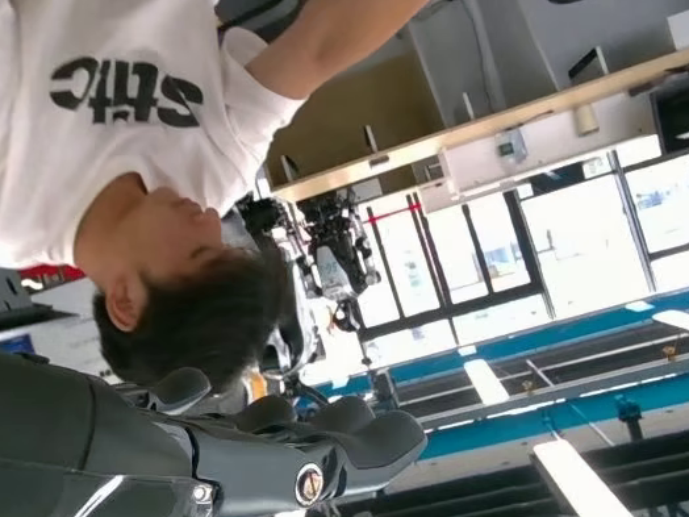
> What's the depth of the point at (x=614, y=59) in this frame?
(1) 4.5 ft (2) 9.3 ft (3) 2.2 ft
2
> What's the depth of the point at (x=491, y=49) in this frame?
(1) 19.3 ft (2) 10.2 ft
2
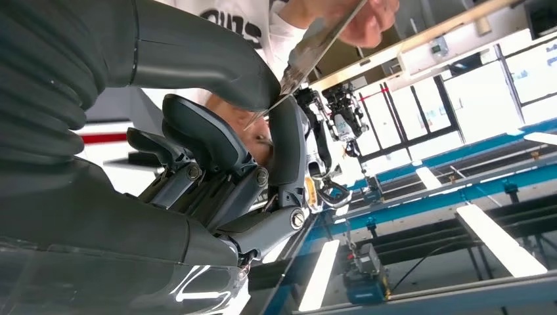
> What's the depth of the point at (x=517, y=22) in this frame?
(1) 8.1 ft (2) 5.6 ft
1
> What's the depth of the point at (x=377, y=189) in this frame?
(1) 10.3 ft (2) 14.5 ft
2
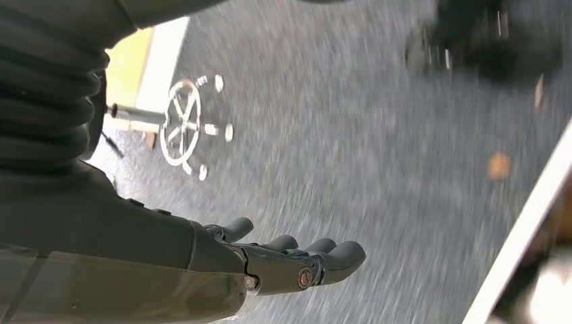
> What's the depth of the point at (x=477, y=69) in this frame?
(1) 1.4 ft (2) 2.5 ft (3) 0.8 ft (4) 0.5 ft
1
